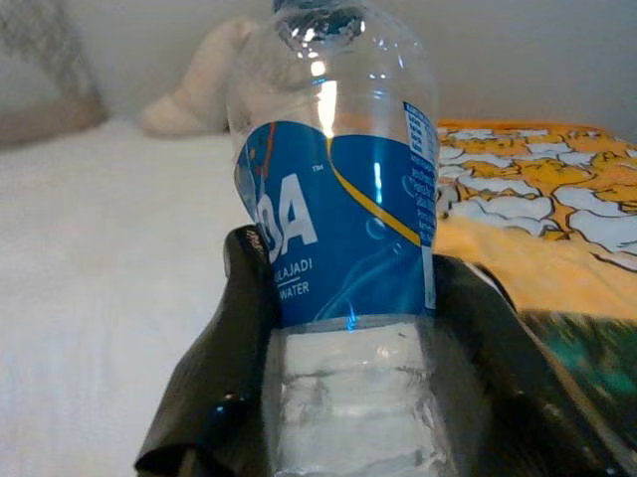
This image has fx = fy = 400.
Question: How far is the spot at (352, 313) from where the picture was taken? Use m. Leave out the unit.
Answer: 0.074

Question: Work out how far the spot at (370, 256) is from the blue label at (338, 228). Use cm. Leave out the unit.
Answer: 0.8

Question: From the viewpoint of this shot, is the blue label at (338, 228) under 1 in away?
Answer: no

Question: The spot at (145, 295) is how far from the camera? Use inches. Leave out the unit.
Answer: 16.1

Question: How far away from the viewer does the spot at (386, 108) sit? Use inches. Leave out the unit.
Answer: 3.5

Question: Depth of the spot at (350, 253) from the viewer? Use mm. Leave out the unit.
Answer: 77

